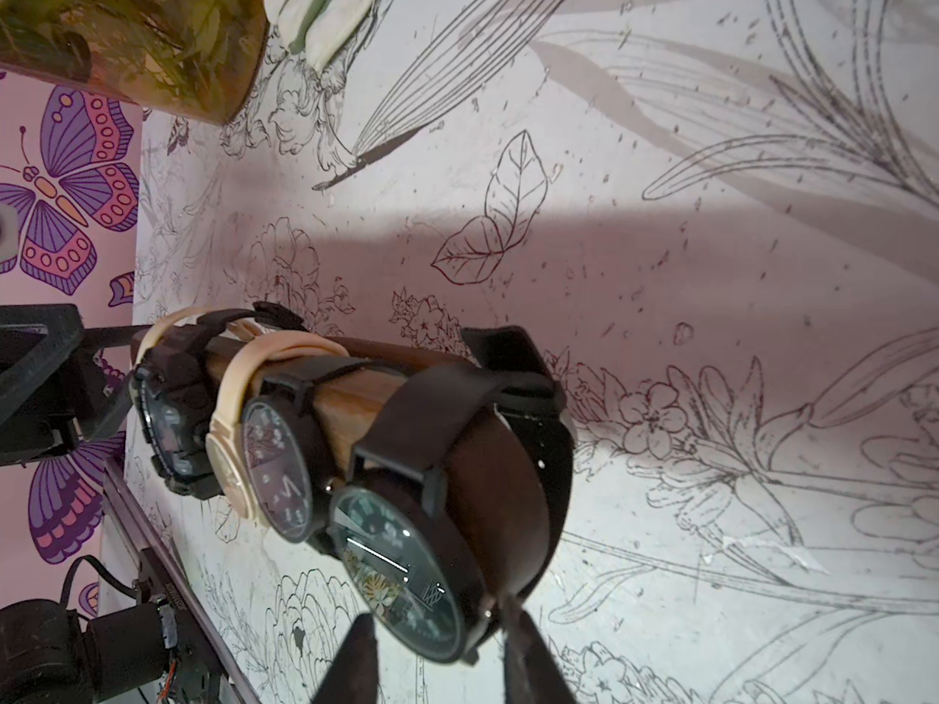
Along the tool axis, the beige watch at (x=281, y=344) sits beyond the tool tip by 88 mm.
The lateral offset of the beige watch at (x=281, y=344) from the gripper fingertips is 54 mm to the left.
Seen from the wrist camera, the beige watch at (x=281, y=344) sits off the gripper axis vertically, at 18 mm up.
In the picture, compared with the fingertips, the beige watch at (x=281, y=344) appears higher.
